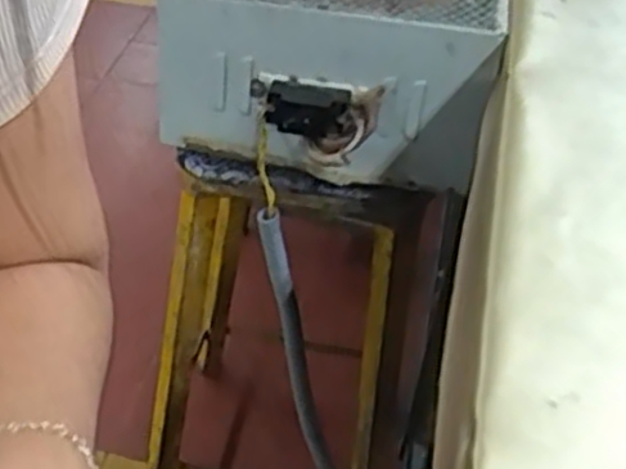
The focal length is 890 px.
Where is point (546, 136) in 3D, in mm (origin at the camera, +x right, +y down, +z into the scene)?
(157, -67, 634)

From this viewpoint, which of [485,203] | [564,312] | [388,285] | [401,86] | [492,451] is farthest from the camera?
[388,285]

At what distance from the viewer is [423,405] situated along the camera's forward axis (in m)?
1.219

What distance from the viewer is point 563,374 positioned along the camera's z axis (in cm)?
46.3

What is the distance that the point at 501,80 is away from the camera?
709mm

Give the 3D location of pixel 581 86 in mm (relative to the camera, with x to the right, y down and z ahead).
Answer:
(197, -110, 696)

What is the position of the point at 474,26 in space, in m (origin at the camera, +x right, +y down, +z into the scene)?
(0.130, -0.170, 0.753)

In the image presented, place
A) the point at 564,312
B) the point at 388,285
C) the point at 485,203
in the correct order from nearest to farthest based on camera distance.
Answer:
the point at 564,312 → the point at 485,203 → the point at 388,285

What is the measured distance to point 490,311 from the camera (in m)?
0.500

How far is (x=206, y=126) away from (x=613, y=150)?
1.226ft

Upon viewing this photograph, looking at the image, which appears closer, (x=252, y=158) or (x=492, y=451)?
(x=492, y=451)

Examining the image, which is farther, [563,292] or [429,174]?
[429,174]

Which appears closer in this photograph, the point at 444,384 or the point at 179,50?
the point at 444,384

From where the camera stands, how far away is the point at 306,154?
2.690ft

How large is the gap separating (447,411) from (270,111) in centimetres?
40.4

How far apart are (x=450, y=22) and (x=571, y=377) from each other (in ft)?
1.240

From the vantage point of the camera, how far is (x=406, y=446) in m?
1.259

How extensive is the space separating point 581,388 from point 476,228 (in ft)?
0.540

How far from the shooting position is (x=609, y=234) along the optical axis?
1.829 feet

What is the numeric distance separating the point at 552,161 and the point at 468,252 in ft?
0.293

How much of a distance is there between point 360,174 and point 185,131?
17.2cm

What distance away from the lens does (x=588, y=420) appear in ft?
1.450

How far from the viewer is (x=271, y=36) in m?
0.788
